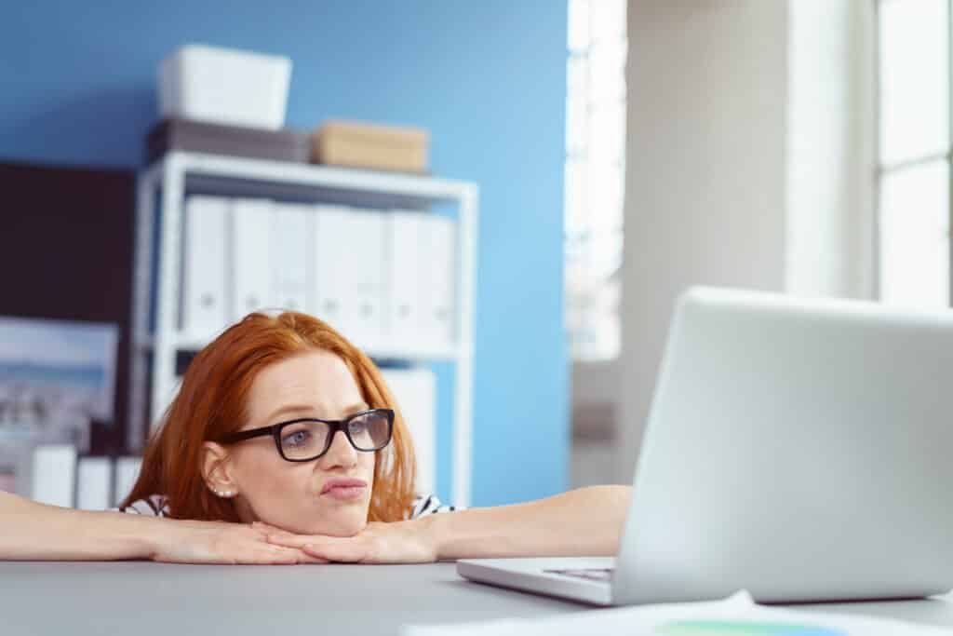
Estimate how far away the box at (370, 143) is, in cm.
355.6
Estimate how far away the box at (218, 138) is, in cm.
344.1
